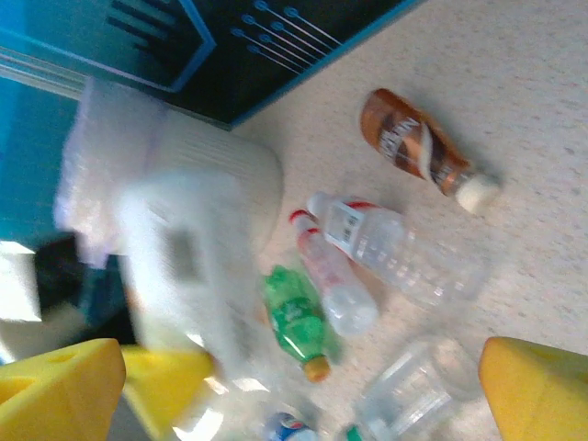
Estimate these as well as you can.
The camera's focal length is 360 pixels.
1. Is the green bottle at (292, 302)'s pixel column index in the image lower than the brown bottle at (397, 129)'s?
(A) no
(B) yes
(B) yes
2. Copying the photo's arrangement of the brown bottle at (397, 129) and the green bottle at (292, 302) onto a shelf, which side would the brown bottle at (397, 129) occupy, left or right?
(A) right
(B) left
(A) right
